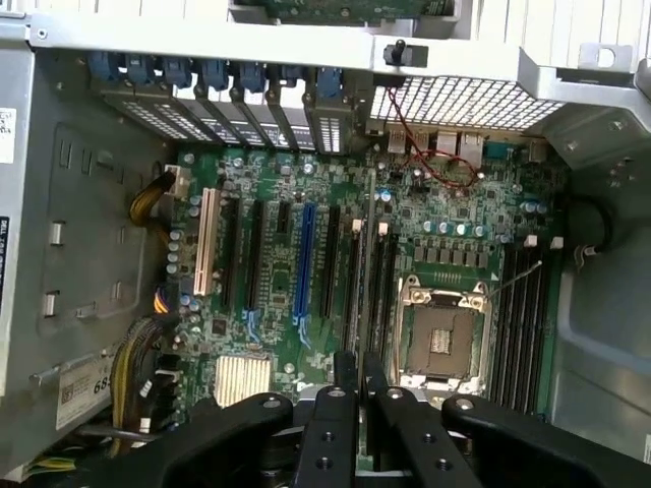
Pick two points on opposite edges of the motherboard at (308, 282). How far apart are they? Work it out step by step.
True size ≈ 31.1 cm
Endpoints: (166, 285), (552, 277)
Size in pixels = √((552 − 166)² + (285 − 277)²) = 386 px
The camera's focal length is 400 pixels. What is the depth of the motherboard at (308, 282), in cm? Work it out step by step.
Depth = focal length × true size ÷ size in pixels = 400 × 31.1 ÷ 386 = 32.2 cm
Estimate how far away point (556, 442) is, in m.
0.084
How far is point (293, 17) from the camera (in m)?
0.323
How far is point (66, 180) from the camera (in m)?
0.217
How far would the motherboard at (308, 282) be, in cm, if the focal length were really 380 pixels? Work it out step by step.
Depth = focal length × true size ÷ size in pixels = 380 × 31.1 ÷ 386 = 30.6 cm
